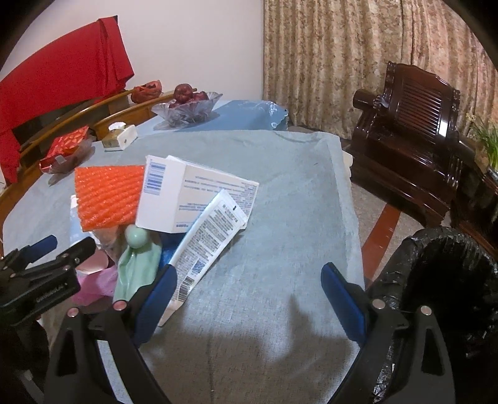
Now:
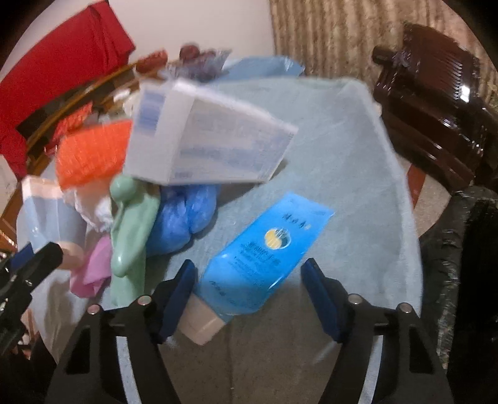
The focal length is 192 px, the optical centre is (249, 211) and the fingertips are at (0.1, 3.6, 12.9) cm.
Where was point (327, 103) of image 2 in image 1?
[301, 159]
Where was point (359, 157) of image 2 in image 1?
[321, 214]
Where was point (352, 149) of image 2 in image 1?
[316, 206]
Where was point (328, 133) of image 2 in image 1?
[298, 190]
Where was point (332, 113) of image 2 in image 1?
[304, 170]
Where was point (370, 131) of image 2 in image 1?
[333, 190]
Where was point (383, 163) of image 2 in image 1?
[339, 220]
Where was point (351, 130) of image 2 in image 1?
[318, 188]
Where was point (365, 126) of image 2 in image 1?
[330, 184]
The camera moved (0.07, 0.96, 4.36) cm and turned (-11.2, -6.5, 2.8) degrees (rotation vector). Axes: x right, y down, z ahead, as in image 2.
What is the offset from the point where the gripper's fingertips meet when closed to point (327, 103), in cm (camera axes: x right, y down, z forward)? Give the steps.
Same point in image 1: (301, 159)
Lens distortion: too large to triangulate
Depth ≈ 24.3 cm
Right of the camera ≈ 12.0 cm
Down from the camera ≈ -16.8 cm
Offset = (right, down, depth) − fingertips = (12.0, -16.8, 24.3) − (0.1, 3.6, 12.9) = (11.9, -20.4, 11.4) cm
Between the fingers? no
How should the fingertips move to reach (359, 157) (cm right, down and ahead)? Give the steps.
Same point in image 1: (321, 214)
Lens distortion: too large to triangulate
Depth ≈ 15.8 cm
Right of the camera ≈ 10.7 cm
Down from the camera ≈ -5.2 cm
Offset = (right, down, depth) − fingertips = (10.7, -5.2, 15.8) − (0.1, 3.6, 12.9) = (10.6, -8.8, 2.9) cm
Between the fingers? no
